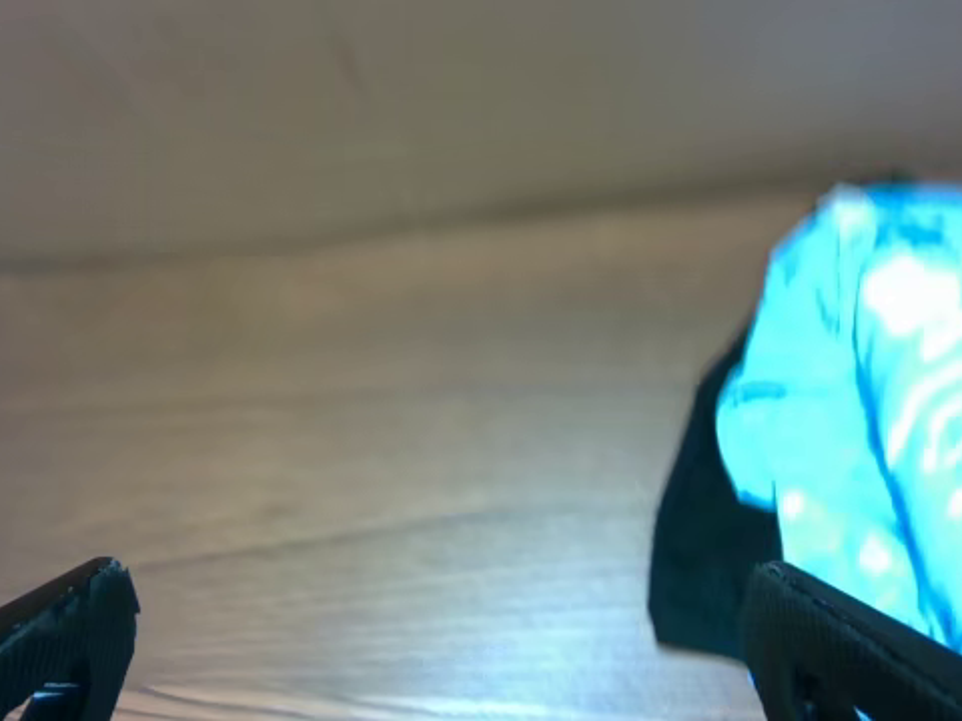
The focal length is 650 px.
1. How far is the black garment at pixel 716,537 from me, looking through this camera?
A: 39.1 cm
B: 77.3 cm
A: 39.1 cm
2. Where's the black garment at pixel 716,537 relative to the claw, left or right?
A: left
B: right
B: right
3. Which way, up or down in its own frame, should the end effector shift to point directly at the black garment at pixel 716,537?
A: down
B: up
A: down
